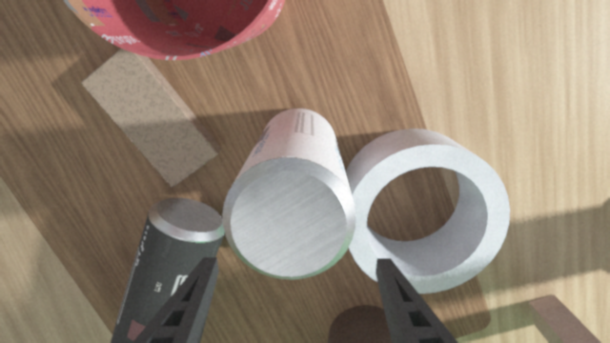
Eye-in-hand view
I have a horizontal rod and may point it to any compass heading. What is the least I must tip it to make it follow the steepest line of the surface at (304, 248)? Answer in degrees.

0

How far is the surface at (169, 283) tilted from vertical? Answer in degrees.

79

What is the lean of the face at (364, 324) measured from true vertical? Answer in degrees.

5

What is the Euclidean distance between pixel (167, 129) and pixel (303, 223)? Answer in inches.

6

